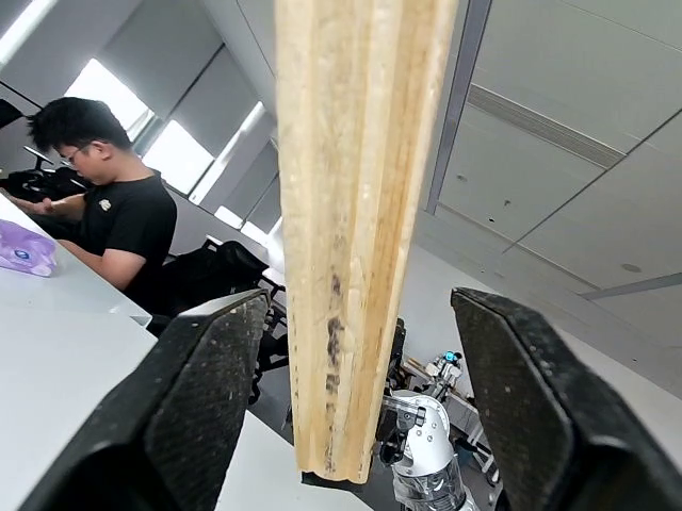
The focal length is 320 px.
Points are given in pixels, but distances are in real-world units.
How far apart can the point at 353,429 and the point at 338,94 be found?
0.103m

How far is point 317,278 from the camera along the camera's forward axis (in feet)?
0.293

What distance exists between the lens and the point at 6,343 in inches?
16.98

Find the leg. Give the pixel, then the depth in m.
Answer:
(358, 213), 0.084 m

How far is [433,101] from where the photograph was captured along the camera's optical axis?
79 millimetres

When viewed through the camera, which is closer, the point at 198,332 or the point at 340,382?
the point at 198,332

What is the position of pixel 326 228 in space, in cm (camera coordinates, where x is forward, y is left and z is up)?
(8.6, 0.7, 1.3)

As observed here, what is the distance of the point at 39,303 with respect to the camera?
0.565 meters

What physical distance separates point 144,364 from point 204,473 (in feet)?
0.080

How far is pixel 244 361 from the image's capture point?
0.291 ft

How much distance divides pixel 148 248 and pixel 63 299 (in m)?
0.404

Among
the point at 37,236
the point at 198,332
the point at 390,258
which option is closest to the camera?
the point at 198,332

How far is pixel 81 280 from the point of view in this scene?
2.461 feet

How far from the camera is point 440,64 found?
0.076 metres

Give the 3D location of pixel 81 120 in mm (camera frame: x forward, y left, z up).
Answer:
(933, 784, 452)

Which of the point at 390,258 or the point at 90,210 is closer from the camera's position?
the point at 390,258

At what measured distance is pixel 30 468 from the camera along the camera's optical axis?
0.991ft

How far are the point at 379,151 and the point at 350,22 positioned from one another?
1.09 inches
